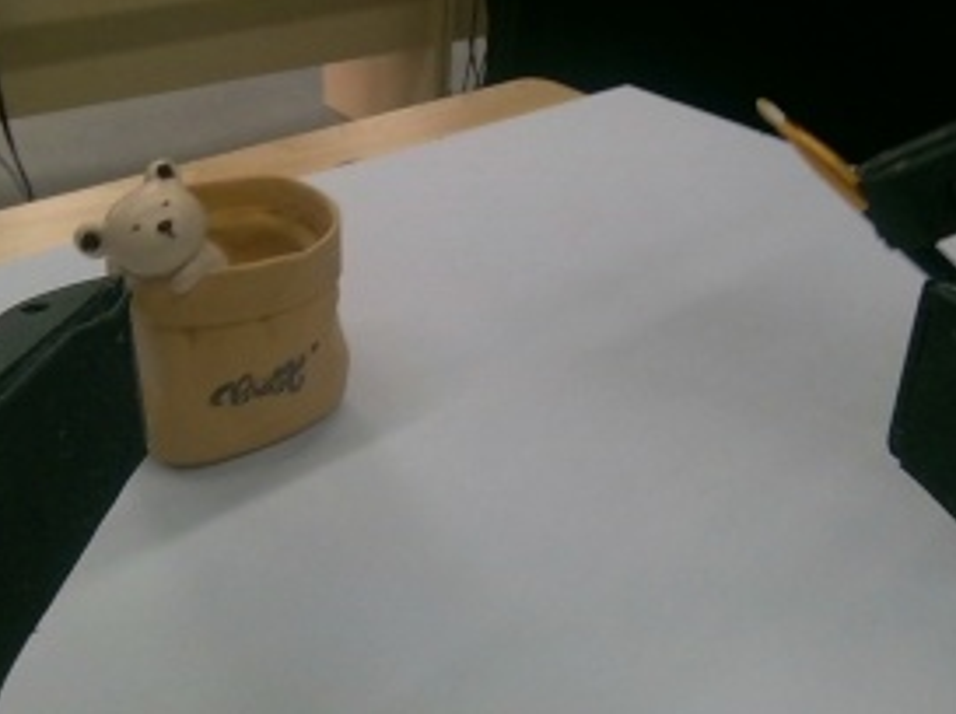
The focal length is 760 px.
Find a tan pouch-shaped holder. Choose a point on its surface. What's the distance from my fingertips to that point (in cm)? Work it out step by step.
Where the fingertips would meet: pixel (504, 307), depth ≈ 11.2 cm
Tan pouch-shaped holder: pixel (243, 355), depth ≈ 24.1 cm
Forward = object depth − fingertip depth = 24.1 − 11.2 = 12.9 cm
Right of the fingertips ≈ -7.1 cm
Down from the fingertips ≈ 1.7 cm
Total distance = √(forward² + right² + down²) = √(12.9² + (-7.1)² + 1.7²) = 14.8 cm
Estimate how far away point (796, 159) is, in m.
0.505
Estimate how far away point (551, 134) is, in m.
0.527
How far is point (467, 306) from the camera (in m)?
0.353
